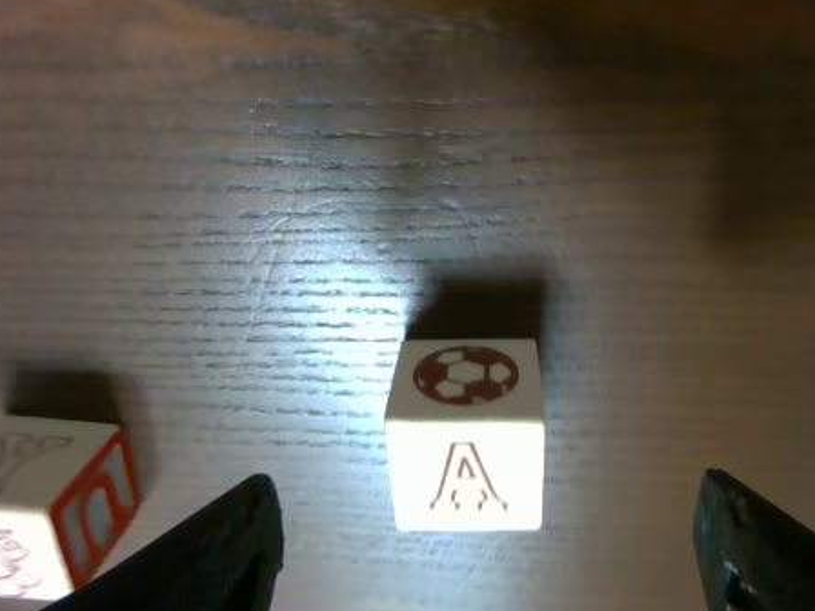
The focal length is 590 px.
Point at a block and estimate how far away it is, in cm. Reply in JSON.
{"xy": [464, 411], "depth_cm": 11.2}
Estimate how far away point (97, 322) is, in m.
0.14
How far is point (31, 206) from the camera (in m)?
0.12
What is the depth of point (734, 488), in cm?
8.2
